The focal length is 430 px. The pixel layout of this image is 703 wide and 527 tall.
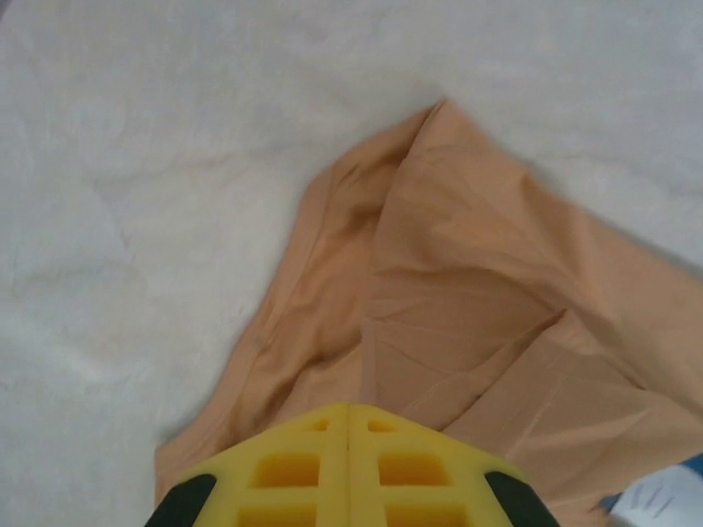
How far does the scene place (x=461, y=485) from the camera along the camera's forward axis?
0.197ft

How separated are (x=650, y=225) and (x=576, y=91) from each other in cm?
8.4

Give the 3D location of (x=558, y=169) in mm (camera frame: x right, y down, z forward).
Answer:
(117, -52, 235)

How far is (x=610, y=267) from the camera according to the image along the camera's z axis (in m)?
0.235

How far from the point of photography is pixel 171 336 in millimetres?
236

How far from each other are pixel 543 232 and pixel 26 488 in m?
0.317

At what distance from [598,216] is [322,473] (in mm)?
230

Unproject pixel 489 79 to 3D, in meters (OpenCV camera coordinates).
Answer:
(0.080, -0.102, 0.236)

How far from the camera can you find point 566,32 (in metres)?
0.236

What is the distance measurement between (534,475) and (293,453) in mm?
208

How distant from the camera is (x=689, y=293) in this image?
0.767 feet

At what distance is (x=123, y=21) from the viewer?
0.239 m

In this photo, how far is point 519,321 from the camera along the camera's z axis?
23.3 centimetres

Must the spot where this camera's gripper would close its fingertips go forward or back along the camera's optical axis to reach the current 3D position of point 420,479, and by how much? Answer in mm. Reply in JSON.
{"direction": "back", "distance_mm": 20}

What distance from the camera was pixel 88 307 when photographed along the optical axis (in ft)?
0.778

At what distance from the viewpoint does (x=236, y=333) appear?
9.29 inches

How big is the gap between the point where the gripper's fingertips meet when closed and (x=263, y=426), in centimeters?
15.2

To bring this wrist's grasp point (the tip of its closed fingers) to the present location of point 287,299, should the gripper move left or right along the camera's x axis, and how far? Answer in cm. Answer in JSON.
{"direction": "left", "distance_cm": 3.2}

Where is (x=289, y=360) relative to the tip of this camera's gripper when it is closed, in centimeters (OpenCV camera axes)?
(-3.1, 1.6, 14.0)

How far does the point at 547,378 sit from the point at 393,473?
0.191m

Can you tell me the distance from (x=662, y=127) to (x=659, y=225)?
5.4 cm

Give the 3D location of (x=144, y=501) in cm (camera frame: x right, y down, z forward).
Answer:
(-11.0, 13.0, 23.5)
